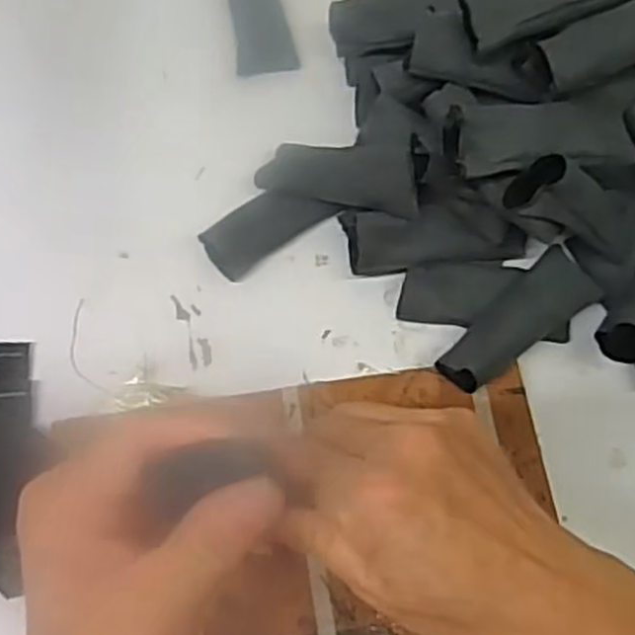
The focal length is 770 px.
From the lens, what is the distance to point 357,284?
1.585ft

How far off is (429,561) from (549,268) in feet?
0.879

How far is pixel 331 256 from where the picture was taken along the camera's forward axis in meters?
0.488

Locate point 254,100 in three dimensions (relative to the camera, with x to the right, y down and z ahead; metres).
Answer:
(-0.044, -0.150, 0.535)

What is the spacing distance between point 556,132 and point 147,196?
0.839 feet

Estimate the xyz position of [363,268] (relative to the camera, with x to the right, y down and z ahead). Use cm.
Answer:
(2.8, -3.0, 46.5)

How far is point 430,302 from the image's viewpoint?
1.524 feet

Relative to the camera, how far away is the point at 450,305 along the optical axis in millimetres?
457

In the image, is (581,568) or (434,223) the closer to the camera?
(581,568)

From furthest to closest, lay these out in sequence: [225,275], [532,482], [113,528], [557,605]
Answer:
1. [225,275]
2. [532,482]
3. [557,605]
4. [113,528]

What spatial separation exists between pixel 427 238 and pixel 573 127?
9.9 cm

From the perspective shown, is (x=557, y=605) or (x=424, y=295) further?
(x=424, y=295)

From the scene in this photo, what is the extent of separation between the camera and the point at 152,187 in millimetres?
508

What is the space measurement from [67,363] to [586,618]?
329 millimetres

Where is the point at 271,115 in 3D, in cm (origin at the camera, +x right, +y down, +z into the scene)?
(-3.2, -13.9, 53.1)

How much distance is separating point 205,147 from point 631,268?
11.06 inches

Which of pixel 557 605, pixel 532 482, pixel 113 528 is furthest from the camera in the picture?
pixel 532 482

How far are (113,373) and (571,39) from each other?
316mm

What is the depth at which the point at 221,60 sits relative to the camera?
544mm

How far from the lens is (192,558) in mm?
210

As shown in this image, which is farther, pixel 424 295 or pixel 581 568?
pixel 424 295

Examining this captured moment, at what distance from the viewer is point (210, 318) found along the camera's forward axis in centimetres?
47.5

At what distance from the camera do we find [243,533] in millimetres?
214
